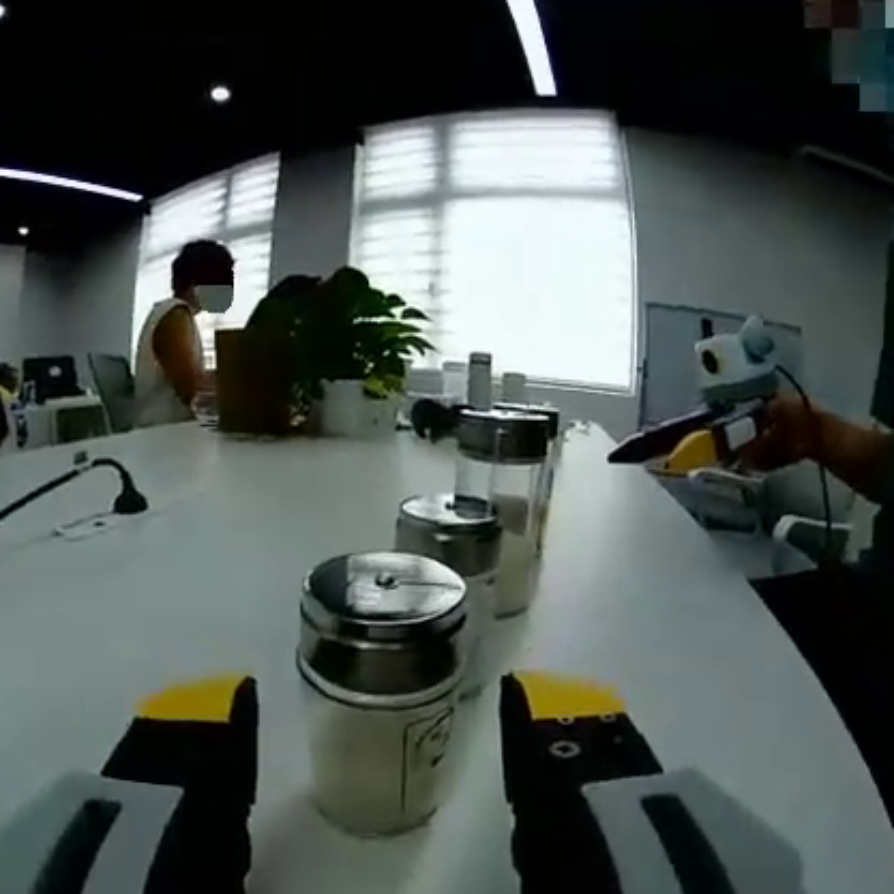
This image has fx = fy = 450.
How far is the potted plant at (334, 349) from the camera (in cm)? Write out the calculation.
Physical span: about 33.2 cm
Opposite edges: (295, 412), (374, 287)
Span in the image = sqrt((374 - 295)^2 + (412 - 287)^2) = 148 px
Depth = focal length * physical span / span in the image = 450 * 33.2 / 148 = 100.9 cm
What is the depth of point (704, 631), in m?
0.23
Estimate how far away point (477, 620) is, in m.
0.17
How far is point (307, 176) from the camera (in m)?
2.55
